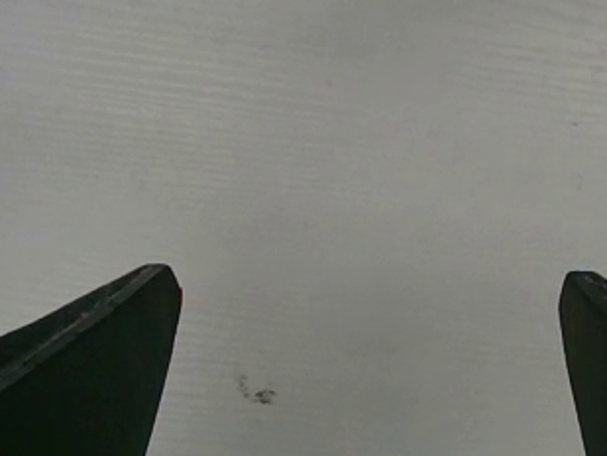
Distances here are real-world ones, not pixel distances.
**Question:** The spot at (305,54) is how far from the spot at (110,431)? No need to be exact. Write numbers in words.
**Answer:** Eight inches

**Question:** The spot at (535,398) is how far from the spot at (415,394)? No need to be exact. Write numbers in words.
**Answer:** Two inches

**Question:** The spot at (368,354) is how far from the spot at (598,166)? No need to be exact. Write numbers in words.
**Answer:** Five inches

